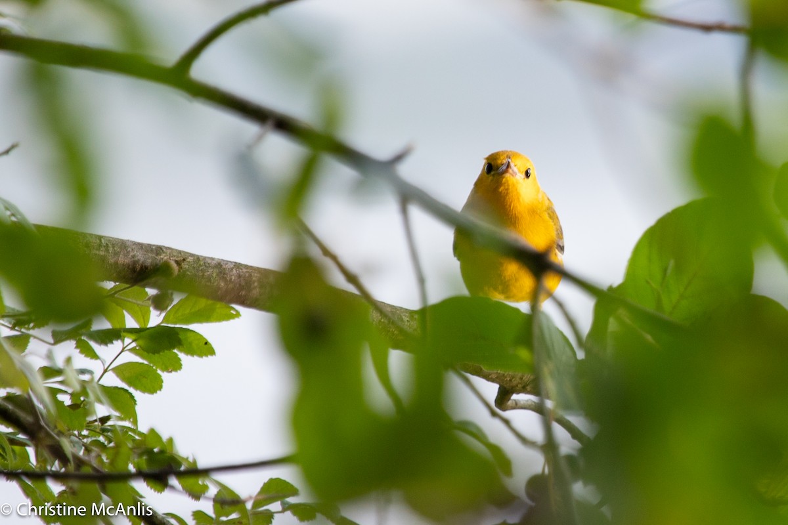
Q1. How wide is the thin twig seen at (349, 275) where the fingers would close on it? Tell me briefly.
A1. Close to 0.5 centimetres.

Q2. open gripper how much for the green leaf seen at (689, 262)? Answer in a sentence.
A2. I'd put it at 5.2 centimetres.

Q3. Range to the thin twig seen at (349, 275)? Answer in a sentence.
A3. Its depth is about 54.8 centimetres.

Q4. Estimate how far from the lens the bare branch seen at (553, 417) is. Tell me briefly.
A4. Depth: 61.0 centimetres.

